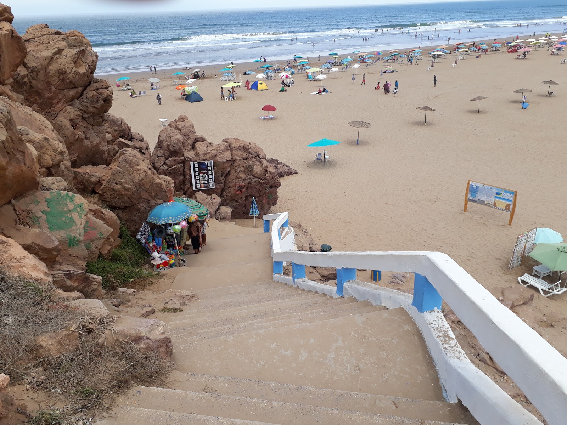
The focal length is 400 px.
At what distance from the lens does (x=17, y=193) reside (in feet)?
18.2

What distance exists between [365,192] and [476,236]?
4.84 meters

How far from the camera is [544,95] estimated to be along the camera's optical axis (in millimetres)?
28719

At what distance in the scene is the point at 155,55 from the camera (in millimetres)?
63469

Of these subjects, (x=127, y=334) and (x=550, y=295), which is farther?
(x=550, y=295)

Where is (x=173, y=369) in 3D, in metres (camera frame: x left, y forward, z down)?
(0.79, 2.88, 1.13)

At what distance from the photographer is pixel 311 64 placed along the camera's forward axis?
162 feet

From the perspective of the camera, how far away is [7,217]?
16.7ft

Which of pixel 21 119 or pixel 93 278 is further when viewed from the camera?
pixel 21 119

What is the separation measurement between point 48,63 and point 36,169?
15.7 feet

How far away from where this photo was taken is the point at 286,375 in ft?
9.32

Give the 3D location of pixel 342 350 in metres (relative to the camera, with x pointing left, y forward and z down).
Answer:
(-0.44, 2.96, 1.02)

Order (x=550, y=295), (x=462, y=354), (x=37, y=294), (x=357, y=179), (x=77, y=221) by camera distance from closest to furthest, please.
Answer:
(x=462, y=354)
(x=37, y=294)
(x=77, y=221)
(x=550, y=295)
(x=357, y=179)

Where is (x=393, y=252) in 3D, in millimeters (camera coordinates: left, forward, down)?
(-919, 3352, 333)

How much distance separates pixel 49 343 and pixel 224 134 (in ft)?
73.5

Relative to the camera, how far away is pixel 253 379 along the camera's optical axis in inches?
109

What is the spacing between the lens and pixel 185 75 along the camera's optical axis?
4434 cm

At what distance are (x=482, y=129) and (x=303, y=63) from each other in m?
29.8

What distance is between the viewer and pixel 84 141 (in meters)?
10.1

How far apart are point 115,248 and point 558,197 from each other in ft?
49.8

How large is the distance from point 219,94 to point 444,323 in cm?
3482

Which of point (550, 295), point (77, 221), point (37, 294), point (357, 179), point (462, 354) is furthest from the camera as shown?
point (357, 179)
